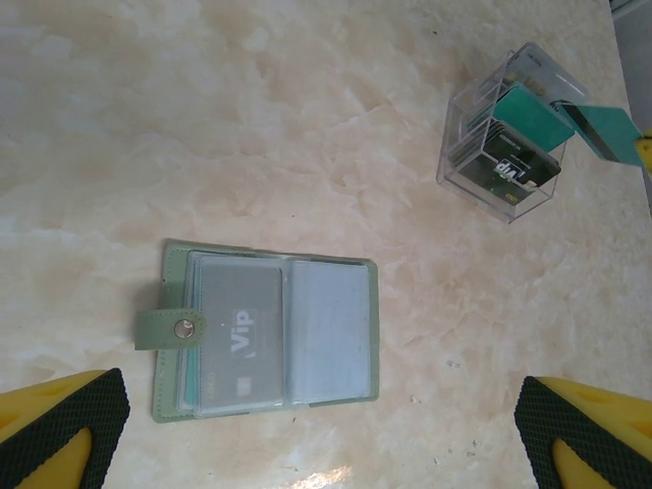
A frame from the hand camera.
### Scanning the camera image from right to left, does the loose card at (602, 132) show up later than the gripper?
no

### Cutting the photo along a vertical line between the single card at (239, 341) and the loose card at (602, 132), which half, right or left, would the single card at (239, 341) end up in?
left

